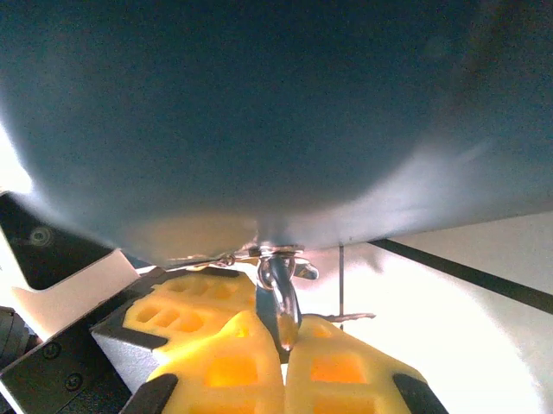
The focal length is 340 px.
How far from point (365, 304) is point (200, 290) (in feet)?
0.221

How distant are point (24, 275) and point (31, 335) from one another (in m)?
0.092

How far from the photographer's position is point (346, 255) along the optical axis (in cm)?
15.0

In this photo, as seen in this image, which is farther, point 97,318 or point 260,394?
point 97,318

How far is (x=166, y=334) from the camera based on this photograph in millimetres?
117

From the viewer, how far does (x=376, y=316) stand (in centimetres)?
13.0

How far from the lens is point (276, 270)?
0.091m

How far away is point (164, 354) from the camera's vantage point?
106 mm

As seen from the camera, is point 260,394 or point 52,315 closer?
point 260,394

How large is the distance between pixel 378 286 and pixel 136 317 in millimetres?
92

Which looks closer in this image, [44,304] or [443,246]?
[443,246]

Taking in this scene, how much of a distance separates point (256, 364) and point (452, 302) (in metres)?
0.058

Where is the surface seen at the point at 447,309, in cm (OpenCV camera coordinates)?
(4.8, 2.8, 9.5)

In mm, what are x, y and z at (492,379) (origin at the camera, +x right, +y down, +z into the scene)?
(53, 41, 82)

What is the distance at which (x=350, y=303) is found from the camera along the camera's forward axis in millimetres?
149

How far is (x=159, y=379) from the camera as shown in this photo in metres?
0.062

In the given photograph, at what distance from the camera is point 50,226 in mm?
141

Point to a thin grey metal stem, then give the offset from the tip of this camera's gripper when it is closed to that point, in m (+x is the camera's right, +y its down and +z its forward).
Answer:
(278,289), offset (-0.001, -0.014, -0.004)
